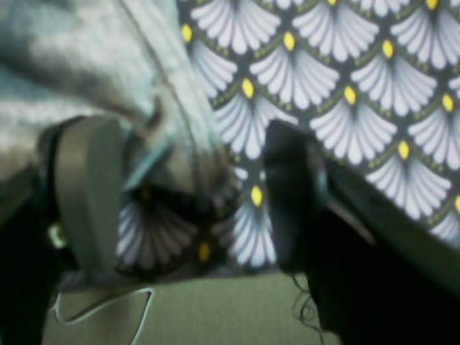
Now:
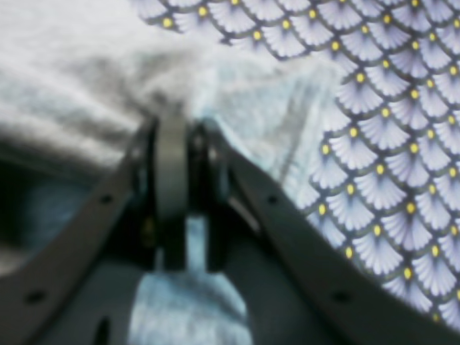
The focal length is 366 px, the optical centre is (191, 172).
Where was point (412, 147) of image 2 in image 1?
out of view
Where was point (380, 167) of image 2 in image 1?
out of view
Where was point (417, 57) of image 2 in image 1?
out of view
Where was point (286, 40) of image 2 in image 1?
out of view
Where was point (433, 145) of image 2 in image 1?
out of view
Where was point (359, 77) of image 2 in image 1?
out of view
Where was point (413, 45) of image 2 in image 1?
out of view
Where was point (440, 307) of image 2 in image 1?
out of view
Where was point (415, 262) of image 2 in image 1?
out of view
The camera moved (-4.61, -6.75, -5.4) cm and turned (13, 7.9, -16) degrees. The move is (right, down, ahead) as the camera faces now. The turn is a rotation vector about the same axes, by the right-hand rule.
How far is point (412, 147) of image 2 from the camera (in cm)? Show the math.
Match in image 1: out of view, so can't triangulate
Depth by eye: about 24.3 cm
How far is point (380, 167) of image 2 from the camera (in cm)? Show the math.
Match in image 1: out of view, so can't triangulate
Depth by eye: about 23.5 cm
